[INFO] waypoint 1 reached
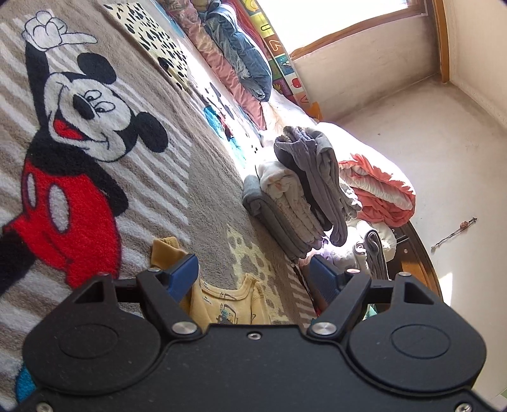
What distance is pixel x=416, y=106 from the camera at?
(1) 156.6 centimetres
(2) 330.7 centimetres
1

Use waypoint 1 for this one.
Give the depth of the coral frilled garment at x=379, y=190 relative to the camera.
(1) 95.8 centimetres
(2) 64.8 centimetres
1

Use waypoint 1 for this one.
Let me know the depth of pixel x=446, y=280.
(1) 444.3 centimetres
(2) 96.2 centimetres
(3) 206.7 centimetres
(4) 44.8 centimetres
2

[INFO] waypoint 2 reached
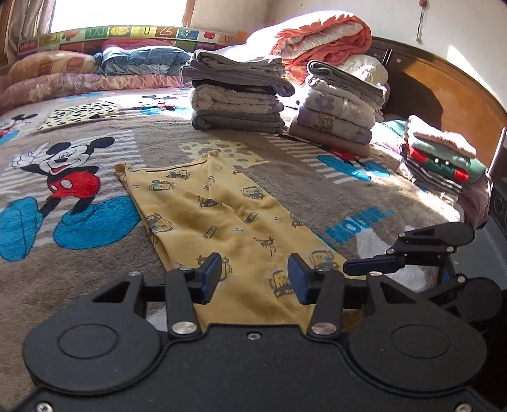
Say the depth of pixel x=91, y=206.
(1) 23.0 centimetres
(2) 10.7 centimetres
1

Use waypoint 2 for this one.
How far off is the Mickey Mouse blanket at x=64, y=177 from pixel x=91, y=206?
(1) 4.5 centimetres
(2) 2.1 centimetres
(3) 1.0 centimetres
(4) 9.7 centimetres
4

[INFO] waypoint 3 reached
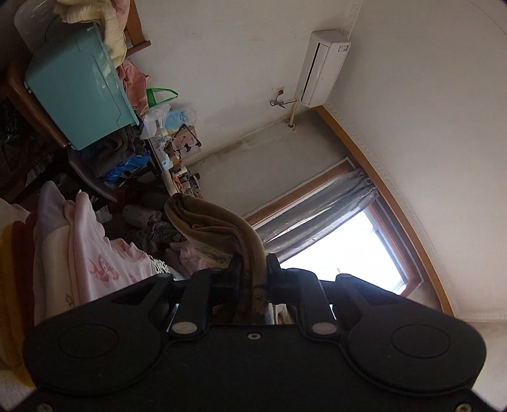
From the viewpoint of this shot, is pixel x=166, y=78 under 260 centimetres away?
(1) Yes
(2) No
1

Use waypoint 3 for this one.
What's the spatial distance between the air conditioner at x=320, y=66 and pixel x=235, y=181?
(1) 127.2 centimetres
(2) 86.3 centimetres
1

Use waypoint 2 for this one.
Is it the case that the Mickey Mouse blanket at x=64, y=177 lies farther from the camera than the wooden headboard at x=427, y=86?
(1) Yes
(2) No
2

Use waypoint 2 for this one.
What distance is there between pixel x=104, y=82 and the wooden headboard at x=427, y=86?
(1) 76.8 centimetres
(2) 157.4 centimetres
2

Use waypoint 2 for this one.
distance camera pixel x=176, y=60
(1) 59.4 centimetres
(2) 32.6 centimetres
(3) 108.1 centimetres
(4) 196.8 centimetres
3

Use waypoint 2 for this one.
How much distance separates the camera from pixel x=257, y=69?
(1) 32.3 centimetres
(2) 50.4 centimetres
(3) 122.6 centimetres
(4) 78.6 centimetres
2

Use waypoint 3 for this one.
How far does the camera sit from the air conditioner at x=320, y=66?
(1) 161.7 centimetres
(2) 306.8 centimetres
1

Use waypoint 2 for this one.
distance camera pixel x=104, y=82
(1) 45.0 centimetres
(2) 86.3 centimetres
2

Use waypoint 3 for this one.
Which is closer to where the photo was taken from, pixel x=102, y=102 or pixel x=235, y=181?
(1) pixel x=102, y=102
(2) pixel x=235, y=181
1

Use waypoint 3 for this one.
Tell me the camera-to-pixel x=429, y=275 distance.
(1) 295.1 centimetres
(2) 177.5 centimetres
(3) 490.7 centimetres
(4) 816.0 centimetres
2

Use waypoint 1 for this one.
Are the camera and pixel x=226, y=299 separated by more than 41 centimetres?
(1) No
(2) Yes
1

